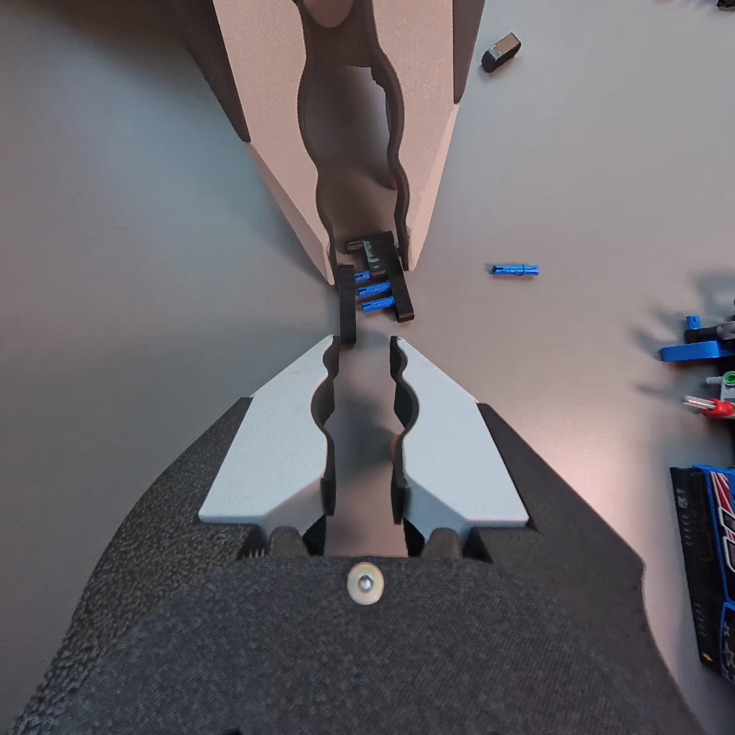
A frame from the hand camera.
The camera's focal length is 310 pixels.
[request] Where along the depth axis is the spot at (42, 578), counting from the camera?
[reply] Roughly 0.134m.
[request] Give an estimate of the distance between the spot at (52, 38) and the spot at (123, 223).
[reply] Roughly 0.103m.
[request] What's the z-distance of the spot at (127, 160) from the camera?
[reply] Roughly 0.154m.
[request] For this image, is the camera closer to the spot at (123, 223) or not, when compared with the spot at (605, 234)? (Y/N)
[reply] Y.
